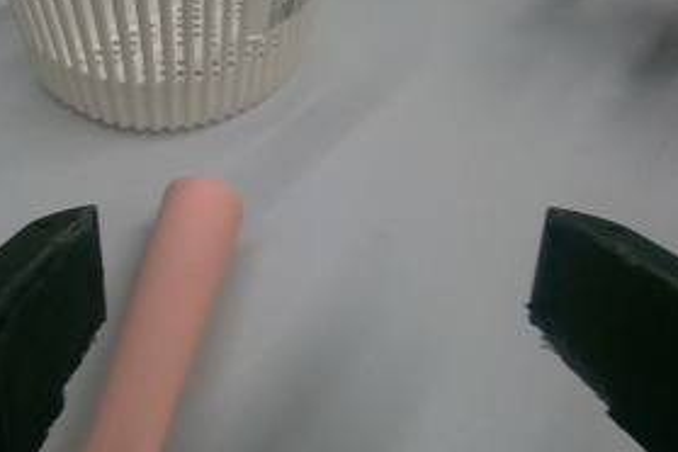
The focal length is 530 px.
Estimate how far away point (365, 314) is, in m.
0.198
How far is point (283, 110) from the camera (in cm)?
26.3
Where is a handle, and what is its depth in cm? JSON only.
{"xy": [178, 307], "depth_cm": 16.5}
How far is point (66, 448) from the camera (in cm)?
15.9
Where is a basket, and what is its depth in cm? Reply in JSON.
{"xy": [159, 18], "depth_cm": 20.1}
